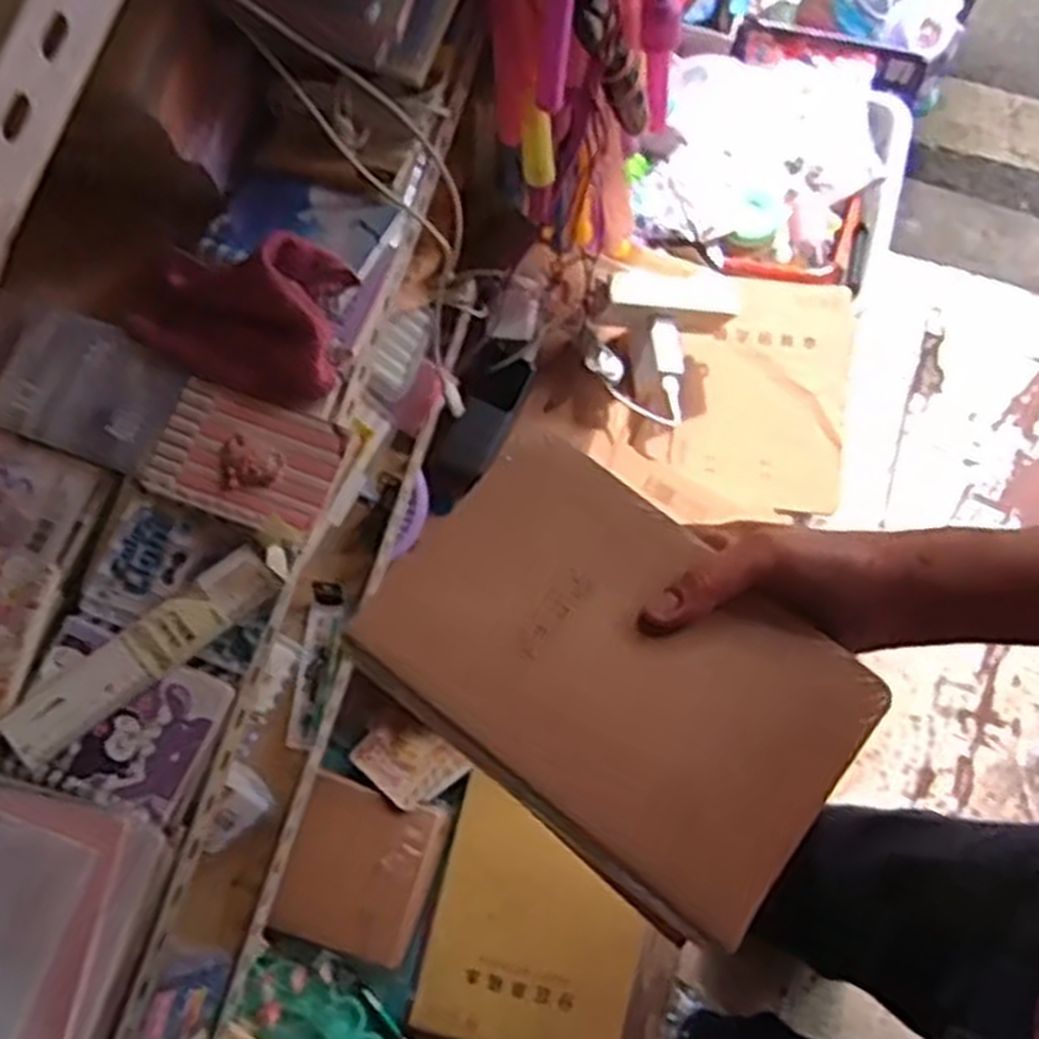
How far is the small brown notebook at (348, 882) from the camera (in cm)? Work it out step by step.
Opposite edges: (377, 793), (327, 949)
True span ≈ 15.1 cm
Span in the image = √((377 − 327)² + (949 − 793)²) = 164 px
Focal length ≈ 1010 px
Depth = focal length × true span ÷ span in the image = 1010 × 15.1 ÷ 164 = 93.0 cm
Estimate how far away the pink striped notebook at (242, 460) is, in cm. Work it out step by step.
Opposite edges: (163, 428), (332, 492)
True span ≈ 10.7 cm
Span in the image = √((332 − 163)² + (492 − 428)²) = 181 px
Depth = focal length × true span ÷ span in the image = 1010 × 10.7 ÷ 181 = 59.7 cm
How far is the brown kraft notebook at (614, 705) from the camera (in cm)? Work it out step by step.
Opposite edges: (421, 533), (810, 829)
True span ≈ 21.7 cm
Span in the image = √((810 − 421)² + (829 − 533)²) = 489 px
Depth = focal length × true span ÷ span in the image = 1010 × 21.7 ÷ 489 = 44.8 cm
